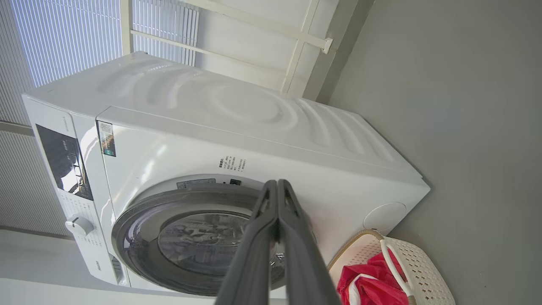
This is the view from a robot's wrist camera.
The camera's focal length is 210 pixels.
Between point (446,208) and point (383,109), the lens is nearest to point (446,208).
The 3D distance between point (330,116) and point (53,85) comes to 0.73 m.
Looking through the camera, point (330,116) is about 0.74 m away.
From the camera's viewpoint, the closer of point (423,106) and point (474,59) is point (474,59).
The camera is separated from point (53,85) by 0.37 m.
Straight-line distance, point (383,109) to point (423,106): 0.17 m.
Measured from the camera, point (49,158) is 0.38 m away.
